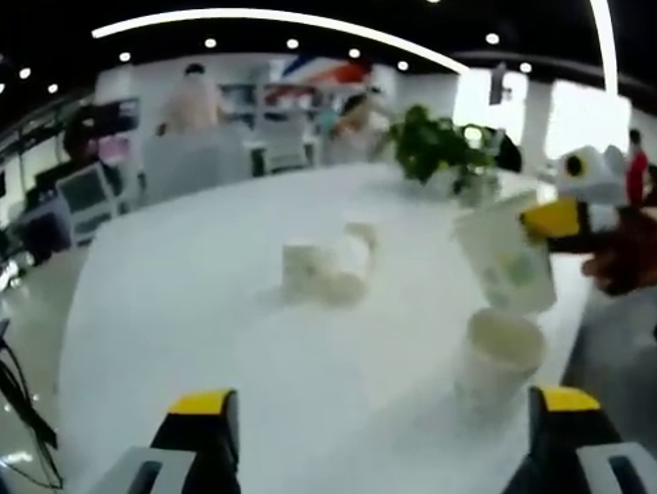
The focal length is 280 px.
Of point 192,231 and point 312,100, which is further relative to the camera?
point 312,100

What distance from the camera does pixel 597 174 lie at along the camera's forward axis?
0.536ft

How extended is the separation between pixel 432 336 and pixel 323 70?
5.91 meters

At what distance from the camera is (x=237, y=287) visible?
42.8 centimetres

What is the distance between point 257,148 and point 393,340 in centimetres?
281.2

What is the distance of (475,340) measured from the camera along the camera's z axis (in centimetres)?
18.3

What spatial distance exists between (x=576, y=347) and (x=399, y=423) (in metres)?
0.28

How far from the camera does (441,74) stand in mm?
4914

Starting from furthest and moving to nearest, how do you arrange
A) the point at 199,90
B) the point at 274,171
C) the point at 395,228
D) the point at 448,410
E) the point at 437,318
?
the point at 274,171, the point at 199,90, the point at 395,228, the point at 437,318, the point at 448,410

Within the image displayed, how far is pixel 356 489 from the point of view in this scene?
0.521ft

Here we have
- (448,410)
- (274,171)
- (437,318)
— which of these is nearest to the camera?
(448,410)

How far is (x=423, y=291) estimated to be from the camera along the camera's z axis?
403 mm

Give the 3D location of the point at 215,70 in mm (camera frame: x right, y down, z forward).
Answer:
(-2131, -3111, 3969)

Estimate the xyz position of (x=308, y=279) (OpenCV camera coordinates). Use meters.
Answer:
(-0.027, 0.044, 0.382)

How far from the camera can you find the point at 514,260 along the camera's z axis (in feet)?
0.49

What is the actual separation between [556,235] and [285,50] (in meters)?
5.81

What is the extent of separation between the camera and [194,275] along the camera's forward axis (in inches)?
18.20

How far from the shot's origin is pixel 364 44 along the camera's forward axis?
4.83 meters

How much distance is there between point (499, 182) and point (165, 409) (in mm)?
1050

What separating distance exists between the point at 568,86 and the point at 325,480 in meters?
5.79

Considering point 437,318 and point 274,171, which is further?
point 274,171

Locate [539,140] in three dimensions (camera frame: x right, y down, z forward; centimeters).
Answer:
(364.4, -206.0, 373.8)

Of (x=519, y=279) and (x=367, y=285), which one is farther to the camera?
(x=367, y=285)
